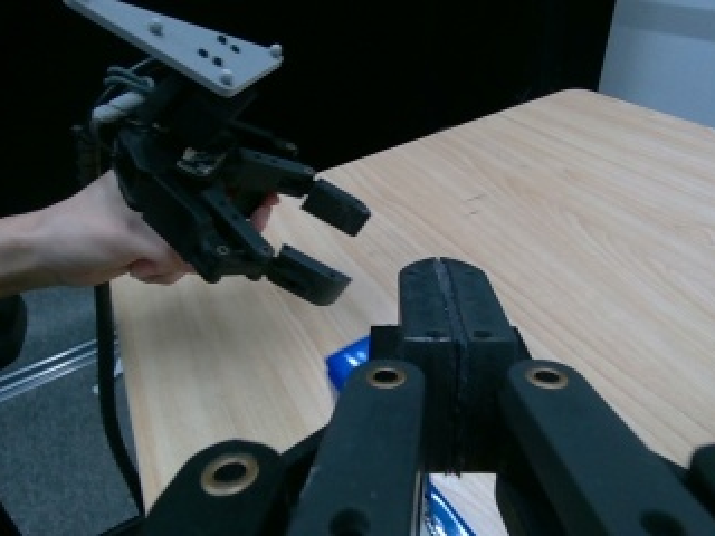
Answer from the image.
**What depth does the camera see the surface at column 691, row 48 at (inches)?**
47.4 in

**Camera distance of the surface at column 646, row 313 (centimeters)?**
29.8 cm

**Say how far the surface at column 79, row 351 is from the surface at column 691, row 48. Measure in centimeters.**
178.8 cm

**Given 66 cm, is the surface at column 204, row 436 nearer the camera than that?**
yes

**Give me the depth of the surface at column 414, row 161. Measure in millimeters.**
511 mm

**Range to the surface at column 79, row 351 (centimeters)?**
130.7 cm

